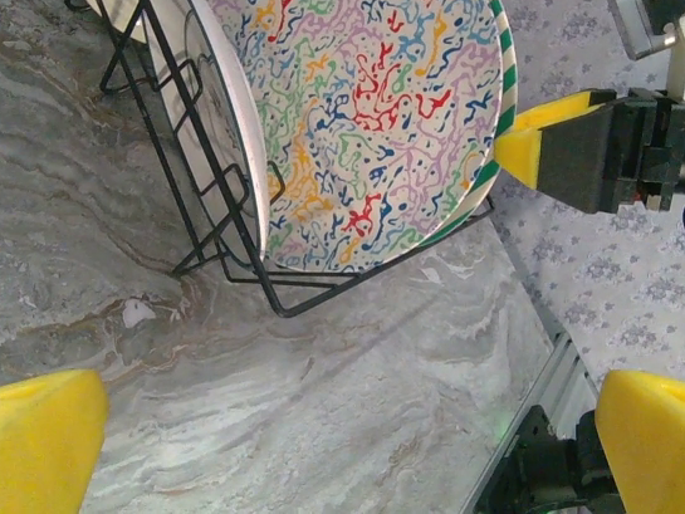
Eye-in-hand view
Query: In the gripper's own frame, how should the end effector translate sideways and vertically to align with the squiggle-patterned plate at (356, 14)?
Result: right 4 mm, then up 49 mm
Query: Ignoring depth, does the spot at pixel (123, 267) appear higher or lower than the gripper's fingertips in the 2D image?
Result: higher
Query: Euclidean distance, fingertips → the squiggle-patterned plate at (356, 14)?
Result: 301 mm
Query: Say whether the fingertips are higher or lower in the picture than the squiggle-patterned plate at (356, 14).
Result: lower
